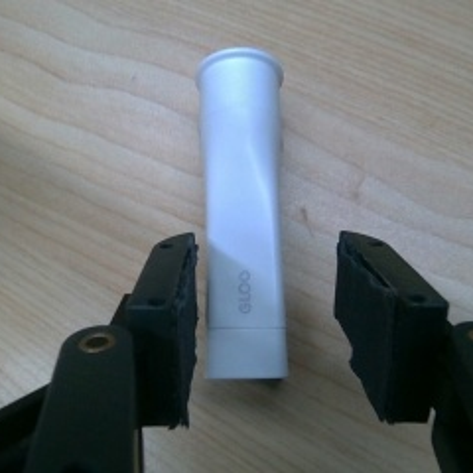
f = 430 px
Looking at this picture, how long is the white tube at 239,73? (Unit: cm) Best guess, 8.7cm.
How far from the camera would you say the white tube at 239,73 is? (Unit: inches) Roughly 4.6in.
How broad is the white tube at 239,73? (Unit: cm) I'd put it at 1.8cm.
